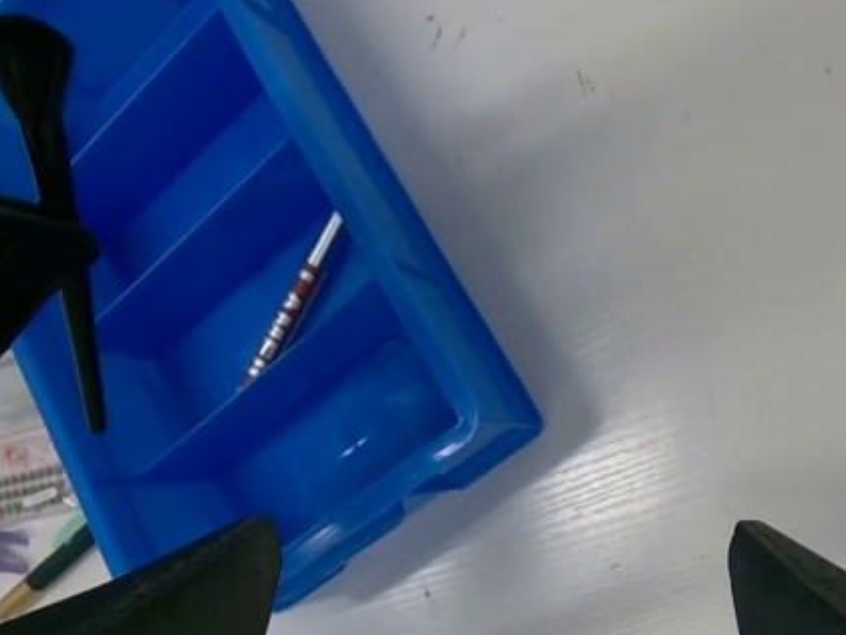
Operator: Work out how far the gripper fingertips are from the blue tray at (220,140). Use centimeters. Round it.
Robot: About 39 centimeters.
